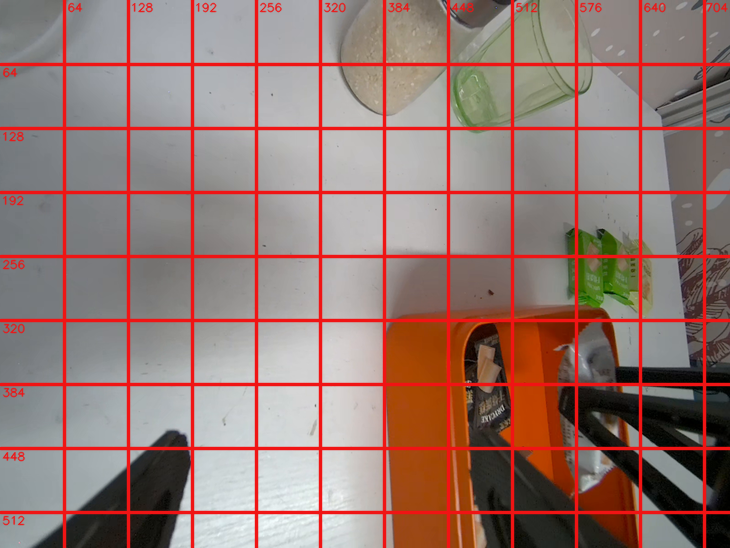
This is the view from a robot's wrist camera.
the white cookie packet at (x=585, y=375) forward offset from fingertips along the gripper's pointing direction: 79 mm
